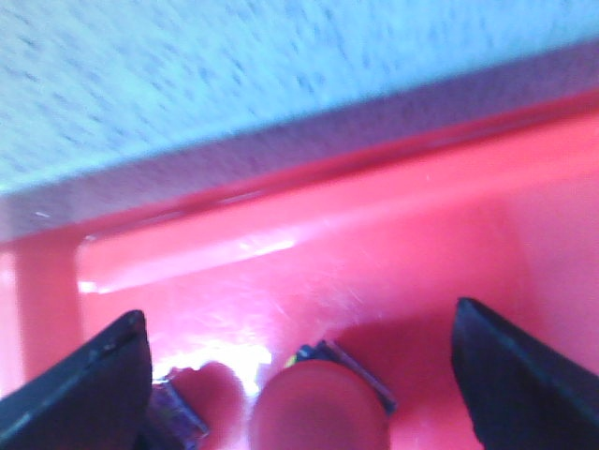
<question>Locate the red tray and estimate the distance from the camera (millimetres).</question>
<answer>x=374, y=244, 201 mm</answer>
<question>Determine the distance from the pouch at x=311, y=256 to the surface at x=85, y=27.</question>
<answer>not visible</answer>
